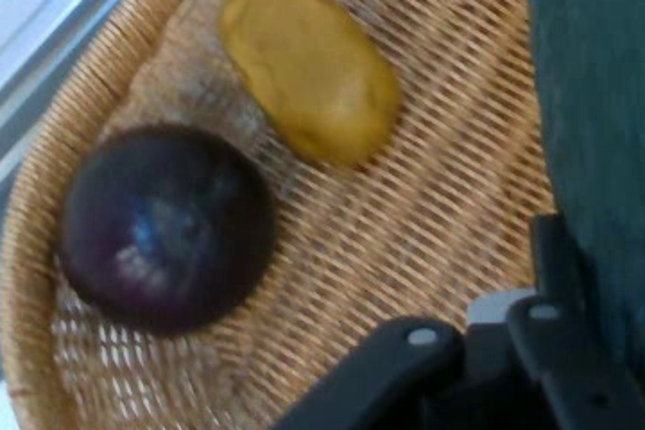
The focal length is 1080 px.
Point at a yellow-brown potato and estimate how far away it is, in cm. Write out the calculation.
Position in the image: (309, 68)
Edge pixels: (260, 106), (362, 30)
Apparent size = √((362 − 260)² + (106 − 30)²) = 127 px
Physical size ≈ 4.9 cm
Depth = focal length × physical size ÷ apparent size = 1080 × 4.9 ÷ 127 = 41.7 cm
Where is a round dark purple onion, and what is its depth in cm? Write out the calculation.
Position in the image: (165, 228)
Edge pixels: (77, 176), (257, 284)
Apparent size = √((257 − 77)² + (284 − 176)²) = 210 px
Physical size ≈ 7.8 cm
Depth = focal length × physical size ÷ apparent size = 1080 × 7.8 ÷ 210 = 40.1 cm
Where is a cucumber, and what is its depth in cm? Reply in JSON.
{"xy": [622, 20], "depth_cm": 15.9}
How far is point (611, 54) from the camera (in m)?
0.159
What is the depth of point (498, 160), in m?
0.439
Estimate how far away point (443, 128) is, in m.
0.451
